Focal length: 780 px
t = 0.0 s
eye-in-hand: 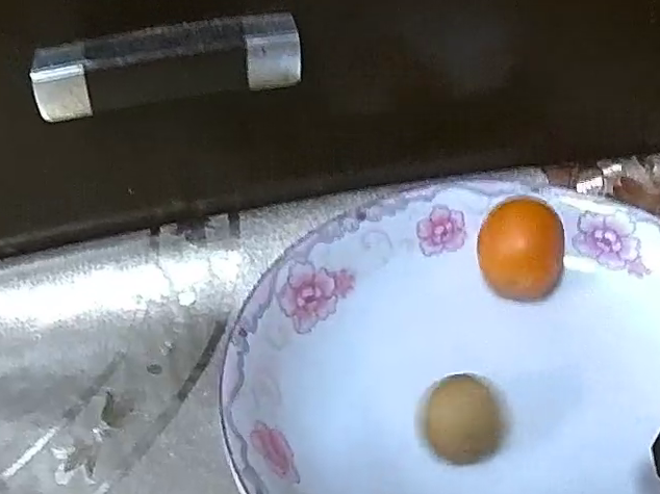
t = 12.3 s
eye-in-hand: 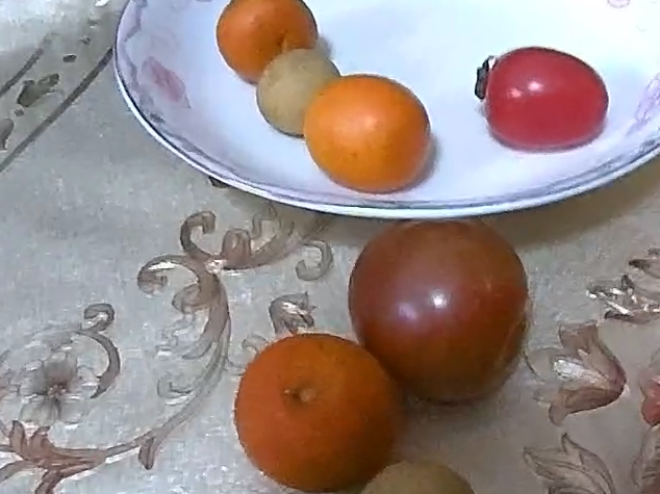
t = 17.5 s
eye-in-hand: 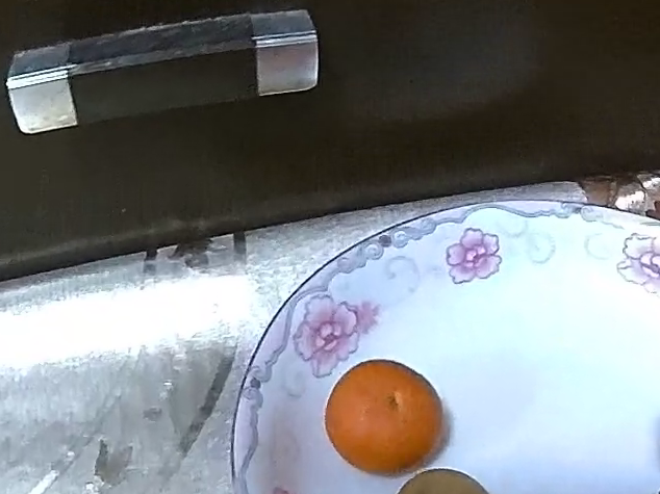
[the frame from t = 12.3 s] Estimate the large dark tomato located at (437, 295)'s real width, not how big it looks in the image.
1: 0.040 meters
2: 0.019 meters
1
